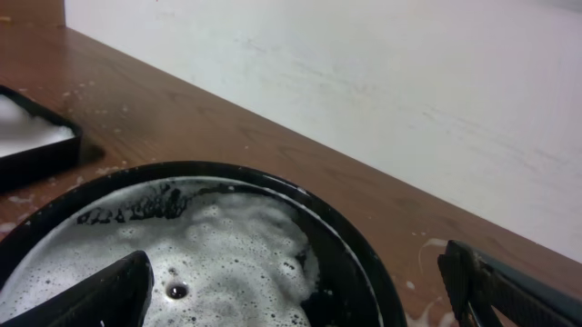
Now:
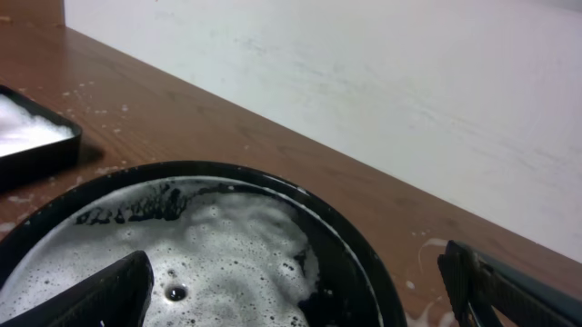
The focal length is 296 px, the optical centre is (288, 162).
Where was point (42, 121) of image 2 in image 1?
[42, 121]
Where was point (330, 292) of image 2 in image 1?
[330, 292]
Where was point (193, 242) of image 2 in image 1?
[194, 240]
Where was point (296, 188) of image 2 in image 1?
[297, 188]
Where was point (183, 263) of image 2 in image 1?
[184, 262]
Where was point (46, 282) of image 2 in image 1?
[47, 281]
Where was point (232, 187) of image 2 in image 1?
[232, 187]
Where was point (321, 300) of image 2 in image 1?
[321, 300]
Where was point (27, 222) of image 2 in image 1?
[28, 223]
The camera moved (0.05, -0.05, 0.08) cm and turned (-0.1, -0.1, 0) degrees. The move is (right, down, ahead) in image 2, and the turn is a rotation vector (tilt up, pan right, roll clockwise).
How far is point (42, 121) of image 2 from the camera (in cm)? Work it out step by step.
Match in image 1: (42, 121)
Lens distortion: small
Without the rotation = (42, 121) rotated by (0.1, 0.1, 0) degrees = (43, 121)
Parallax in x = 43 - 42 = 1 px, too small to triangulate
Depth by eye ≈ 38.2 cm
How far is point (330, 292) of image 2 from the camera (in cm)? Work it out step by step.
Match in image 1: (330, 292)
Lens distortion: small
Without the rotation = (330, 292) rotated by (0.1, 0.1, 0) degrees = (330, 291)
Parallax in y = 291 - 292 = -1 px, too small to triangulate
Depth by eye ≈ 30.9 cm
